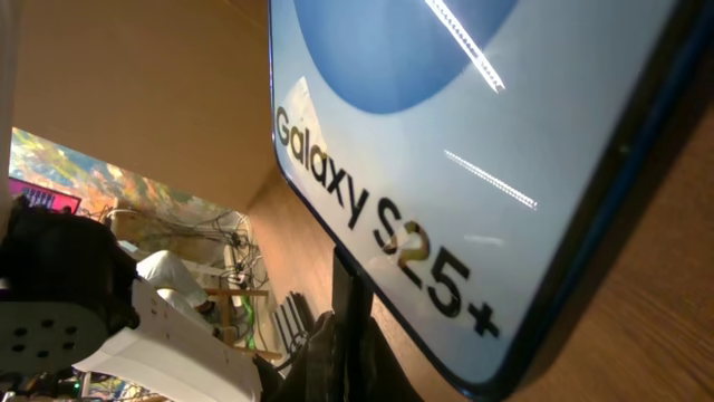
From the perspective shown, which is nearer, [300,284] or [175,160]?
[300,284]

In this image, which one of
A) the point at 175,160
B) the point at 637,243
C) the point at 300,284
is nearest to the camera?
the point at 637,243

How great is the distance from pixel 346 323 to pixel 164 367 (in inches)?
11.51

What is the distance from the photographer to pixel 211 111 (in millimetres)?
734

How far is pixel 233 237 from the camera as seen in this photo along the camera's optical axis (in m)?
2.523

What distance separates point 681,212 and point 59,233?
497 mm

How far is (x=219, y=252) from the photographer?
8.081 feet

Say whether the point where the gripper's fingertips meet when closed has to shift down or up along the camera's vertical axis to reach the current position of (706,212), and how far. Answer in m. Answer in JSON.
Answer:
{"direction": "up", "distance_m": 0.024}

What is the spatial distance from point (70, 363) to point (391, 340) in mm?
345

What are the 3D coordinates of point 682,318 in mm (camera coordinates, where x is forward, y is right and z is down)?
(288, 264, 95)

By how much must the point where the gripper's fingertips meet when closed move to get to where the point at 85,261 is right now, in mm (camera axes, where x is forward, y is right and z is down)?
(160, -190, 9)

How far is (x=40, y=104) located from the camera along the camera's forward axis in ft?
2.056

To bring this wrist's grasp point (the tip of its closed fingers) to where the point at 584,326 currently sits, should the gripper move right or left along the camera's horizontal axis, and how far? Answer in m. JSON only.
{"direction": "right", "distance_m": 0.213}

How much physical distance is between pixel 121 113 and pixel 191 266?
182.7 cm

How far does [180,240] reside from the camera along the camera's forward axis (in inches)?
90.81

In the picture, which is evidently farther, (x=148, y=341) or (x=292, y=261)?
(x=292, y=261)

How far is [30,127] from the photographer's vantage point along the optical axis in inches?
25.30

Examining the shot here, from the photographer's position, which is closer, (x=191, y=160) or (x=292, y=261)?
(x=292, y=261)

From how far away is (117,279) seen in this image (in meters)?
0.293

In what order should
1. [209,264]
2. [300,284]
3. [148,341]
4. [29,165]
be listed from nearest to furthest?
[148,341] → [300,284] → [29,165] → [209,264]

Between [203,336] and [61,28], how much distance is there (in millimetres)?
560

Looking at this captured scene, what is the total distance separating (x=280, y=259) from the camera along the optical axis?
2.383 feet

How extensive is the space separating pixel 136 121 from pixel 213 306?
1514 mm

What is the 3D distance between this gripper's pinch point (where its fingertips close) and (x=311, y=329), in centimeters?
52.6

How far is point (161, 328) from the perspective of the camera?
0.308 meters

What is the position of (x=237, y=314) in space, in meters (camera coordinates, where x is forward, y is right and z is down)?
(2.021, -0.653, 0.641)

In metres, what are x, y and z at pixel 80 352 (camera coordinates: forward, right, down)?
(0.235, -0.179, 0.100)
